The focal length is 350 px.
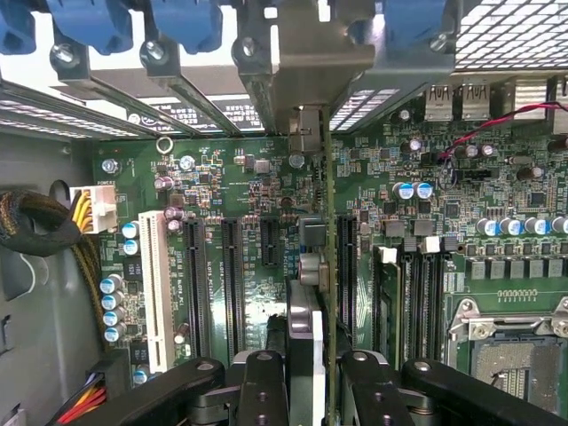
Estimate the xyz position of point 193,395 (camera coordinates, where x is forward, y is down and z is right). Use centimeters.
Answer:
(9.1, 4.7, -2.4)

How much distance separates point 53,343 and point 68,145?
0.097 metres

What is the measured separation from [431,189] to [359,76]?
0.398 feet

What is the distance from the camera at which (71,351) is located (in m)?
0.175

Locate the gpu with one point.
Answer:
(313,265)

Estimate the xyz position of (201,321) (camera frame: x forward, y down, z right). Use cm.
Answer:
(19.2, 5.8, -4.5)

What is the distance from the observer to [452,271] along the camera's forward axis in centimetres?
19.0

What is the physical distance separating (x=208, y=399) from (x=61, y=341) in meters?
0.117

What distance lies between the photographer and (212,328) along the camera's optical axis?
0.634 ft

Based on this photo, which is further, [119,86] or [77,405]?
[77,405]

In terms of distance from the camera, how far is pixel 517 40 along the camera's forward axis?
0.363 ft

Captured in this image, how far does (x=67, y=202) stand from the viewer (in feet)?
0.579

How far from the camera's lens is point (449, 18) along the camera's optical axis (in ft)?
0.237

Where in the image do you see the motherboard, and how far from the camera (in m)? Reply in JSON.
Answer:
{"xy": [266, 186], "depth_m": 0.186}

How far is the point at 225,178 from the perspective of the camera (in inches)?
7.31

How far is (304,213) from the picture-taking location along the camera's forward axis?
7.35 inches

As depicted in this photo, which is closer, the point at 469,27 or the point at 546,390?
the point at 469,27

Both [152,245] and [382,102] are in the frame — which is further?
[152,245]
